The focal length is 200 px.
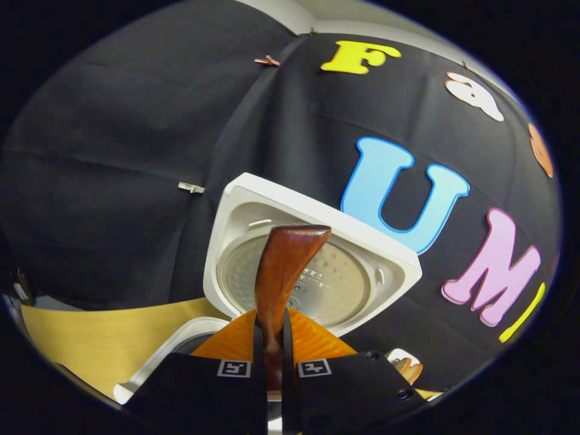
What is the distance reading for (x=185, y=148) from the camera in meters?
0.618

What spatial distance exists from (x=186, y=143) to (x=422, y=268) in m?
0.909

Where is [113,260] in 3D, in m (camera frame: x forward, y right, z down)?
(0.613, -0.827, 0.227)

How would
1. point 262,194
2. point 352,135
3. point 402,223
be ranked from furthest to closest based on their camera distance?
1. point 352,135
2. point 402,223
3. point 262,194

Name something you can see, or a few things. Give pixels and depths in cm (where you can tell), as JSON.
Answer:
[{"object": "white chopstick holder", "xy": [405, 365]}, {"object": "spoon", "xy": [286, 260], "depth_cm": 9.3}]

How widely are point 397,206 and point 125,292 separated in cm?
128.4

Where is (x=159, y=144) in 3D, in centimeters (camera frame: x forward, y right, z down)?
(58.8, -50.6, -33.7)

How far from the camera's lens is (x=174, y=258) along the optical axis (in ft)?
2.256

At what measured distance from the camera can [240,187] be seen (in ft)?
0.539

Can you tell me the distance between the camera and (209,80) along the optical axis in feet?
1.751

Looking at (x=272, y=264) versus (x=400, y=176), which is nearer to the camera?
(x=272, y=264)

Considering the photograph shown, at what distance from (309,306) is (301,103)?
641mm

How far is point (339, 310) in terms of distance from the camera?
0.222 meters

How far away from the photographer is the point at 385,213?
49.5 cm

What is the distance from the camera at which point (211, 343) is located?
0.254 feet

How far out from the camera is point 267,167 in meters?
0.598

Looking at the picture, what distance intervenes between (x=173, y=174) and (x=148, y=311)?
56.2cm

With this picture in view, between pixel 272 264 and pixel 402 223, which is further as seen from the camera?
pixel 402 223
